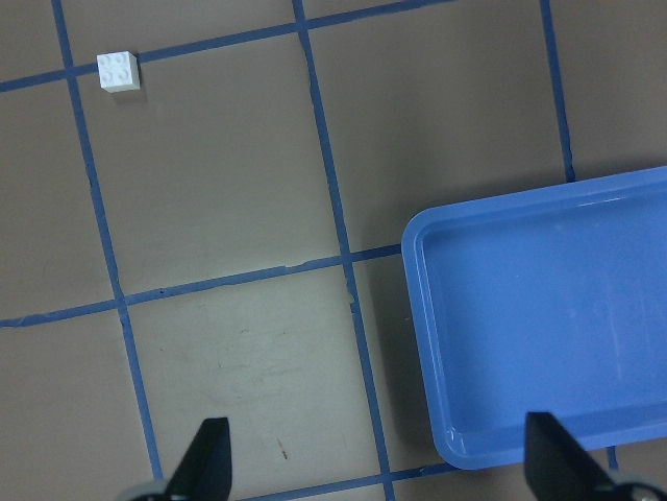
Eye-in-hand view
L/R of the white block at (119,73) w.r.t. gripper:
left
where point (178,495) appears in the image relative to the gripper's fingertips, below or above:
below
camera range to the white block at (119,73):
472 mm
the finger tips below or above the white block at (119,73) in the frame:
below
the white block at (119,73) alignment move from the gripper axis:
227 mm left, 195 mm up
